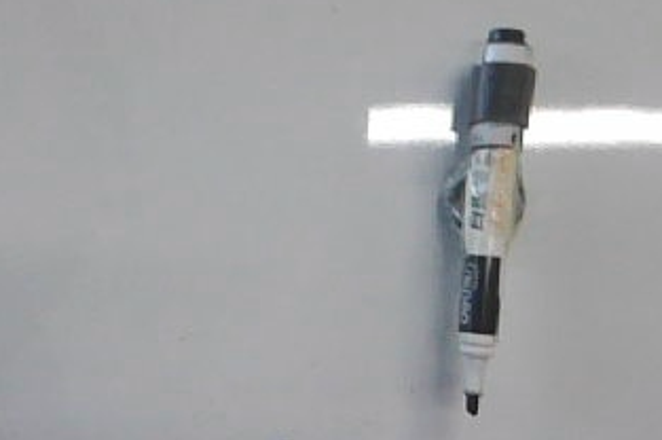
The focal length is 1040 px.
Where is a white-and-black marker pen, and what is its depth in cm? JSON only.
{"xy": [502, 85], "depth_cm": 36.6}
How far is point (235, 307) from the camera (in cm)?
40.7
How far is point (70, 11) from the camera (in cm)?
39.8
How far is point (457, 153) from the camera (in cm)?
39.8
